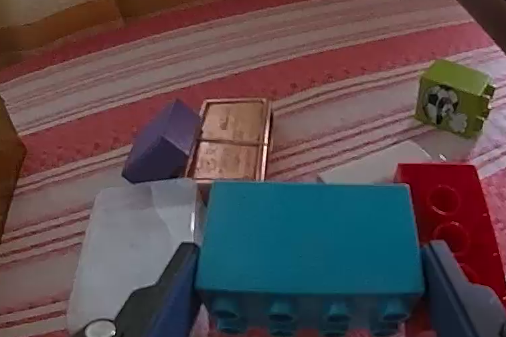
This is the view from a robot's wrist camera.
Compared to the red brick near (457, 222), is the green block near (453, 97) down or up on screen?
up
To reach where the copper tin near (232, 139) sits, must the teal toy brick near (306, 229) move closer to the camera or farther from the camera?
farther
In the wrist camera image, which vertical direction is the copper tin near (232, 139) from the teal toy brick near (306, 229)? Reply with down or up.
up
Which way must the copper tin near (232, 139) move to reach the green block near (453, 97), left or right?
right
